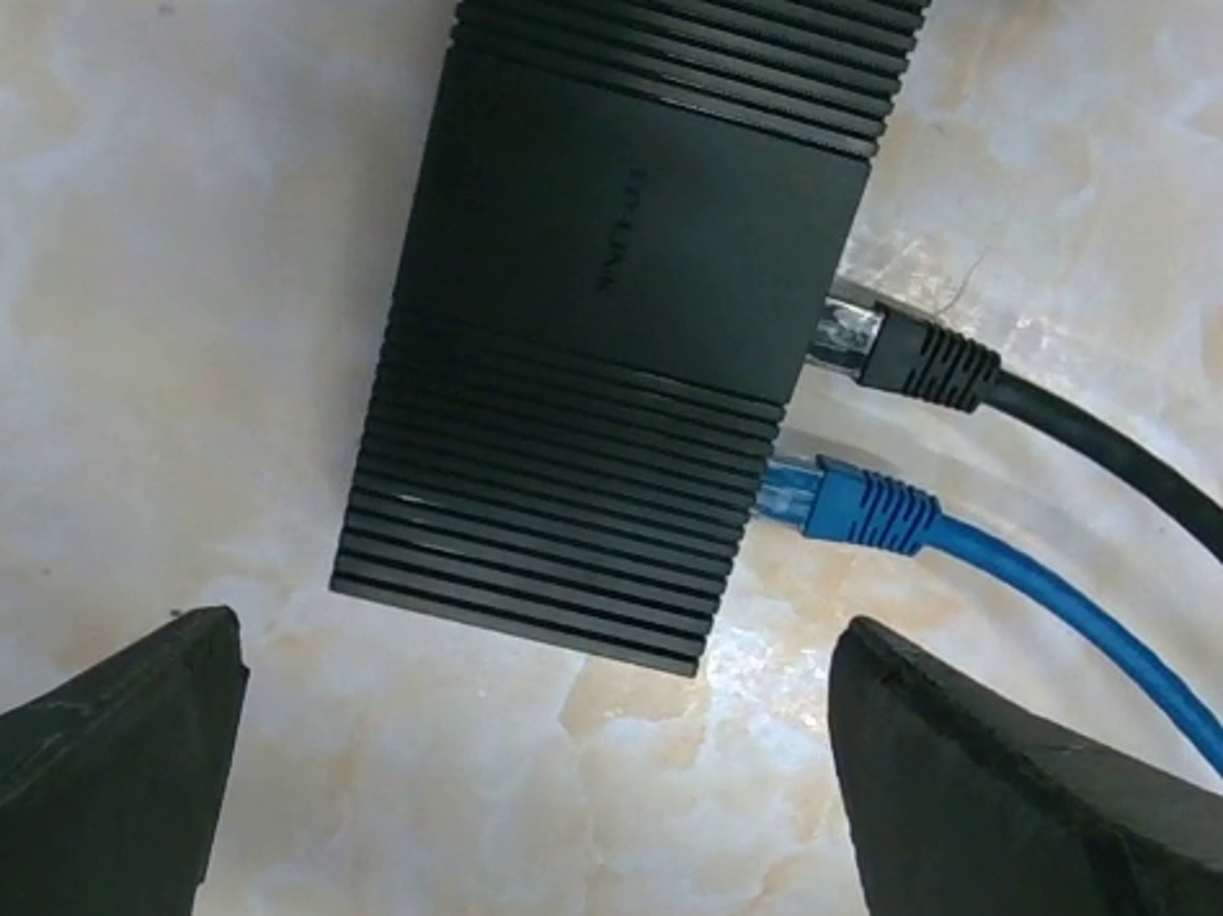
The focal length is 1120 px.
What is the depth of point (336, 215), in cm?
19.3
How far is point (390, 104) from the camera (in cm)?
18.7
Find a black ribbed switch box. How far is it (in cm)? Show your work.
Location: (685, 37)
Endpoints: (420, 183), (829, 280)
Apparent span = sqrt((829 - 420)^2 + (280 - 183)^2) = 420 px
Physical span: about 6.4 cm
Depth = focal length * physical span / apparent span = 1120 * 6.4 / 420 = 17.1 cm
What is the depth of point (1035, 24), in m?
0.18
